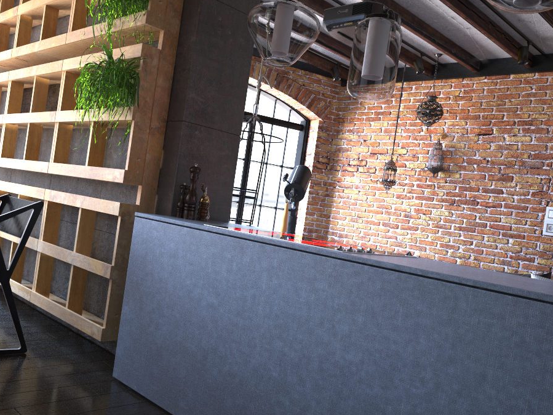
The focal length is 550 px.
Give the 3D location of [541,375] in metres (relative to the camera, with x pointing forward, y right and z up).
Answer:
(1.34, 0.65, -0.41)

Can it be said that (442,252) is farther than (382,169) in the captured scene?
No

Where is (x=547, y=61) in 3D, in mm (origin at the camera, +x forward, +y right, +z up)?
(5082, 2489, 1343)

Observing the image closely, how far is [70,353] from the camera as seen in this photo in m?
2.99

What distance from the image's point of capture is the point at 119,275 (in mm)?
2836

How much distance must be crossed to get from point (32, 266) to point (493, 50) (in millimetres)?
4456

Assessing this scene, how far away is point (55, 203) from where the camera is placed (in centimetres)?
348

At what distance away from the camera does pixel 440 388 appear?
1.52m

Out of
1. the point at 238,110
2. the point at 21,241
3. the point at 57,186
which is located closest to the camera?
the point at 21,241

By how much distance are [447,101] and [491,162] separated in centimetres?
84

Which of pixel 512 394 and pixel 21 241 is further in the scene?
pixel 21 241

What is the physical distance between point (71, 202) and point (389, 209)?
12.6ft

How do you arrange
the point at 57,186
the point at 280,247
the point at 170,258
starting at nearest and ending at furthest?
the point at 280,247
the point at 170,258
the point at 57,186

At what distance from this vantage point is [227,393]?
2105 millimetres

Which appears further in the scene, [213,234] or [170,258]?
[170,258]

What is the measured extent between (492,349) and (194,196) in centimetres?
168

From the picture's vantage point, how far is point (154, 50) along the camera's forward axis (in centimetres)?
286

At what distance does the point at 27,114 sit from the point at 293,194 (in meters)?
2.56

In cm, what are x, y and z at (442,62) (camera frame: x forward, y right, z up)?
(577, 174, 152)

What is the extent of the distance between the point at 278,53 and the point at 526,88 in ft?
11.7

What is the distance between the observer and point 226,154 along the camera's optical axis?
307cm

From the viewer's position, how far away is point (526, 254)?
5.07 metres

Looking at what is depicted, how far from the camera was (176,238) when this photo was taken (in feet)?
7.99
